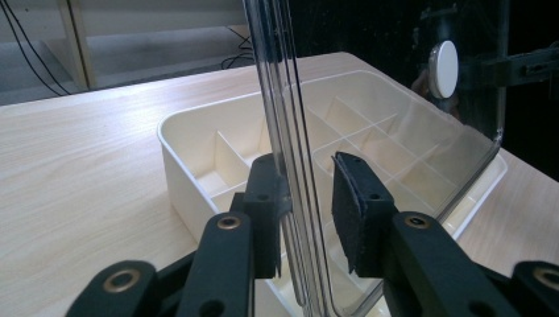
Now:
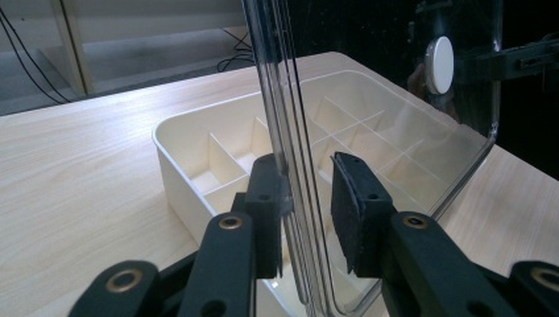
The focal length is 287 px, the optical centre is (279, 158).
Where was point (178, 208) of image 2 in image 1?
[182, 209]
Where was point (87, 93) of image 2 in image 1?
[90, 86]
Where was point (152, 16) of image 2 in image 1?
[157, 11]
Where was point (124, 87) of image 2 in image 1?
[127, 82]
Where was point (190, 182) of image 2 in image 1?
[196, 182]
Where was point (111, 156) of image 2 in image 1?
[112, 152]
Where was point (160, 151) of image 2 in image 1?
[165, 148]
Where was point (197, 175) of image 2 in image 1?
[202, 174]
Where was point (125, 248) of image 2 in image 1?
[125, 252]
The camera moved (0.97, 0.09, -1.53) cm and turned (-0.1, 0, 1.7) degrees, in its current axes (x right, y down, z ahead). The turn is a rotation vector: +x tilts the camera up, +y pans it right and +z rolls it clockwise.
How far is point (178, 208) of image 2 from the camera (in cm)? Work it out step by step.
Same point in image 1: (182, 209)
Lens distortion: small
Corrected for the turn = (182, 209) rotated by (0.1, 0, -1.7) degrees = (184, 211)
Shift in x = 184 − 178 = 6 px, too small to triangulate
Depth by eye ≈ 24.0 cm
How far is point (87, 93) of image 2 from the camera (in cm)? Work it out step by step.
Same point in image 1: (90, 86)
Lens distortion: small
Corrected for the turn = (90, 86) rotated by (0.1, 0, -1.7) degrees = (88, 91)
Shift in y = 91 − 93 = -2 px, too small to triangulate
Depth by eye ≈ 133.0 cm
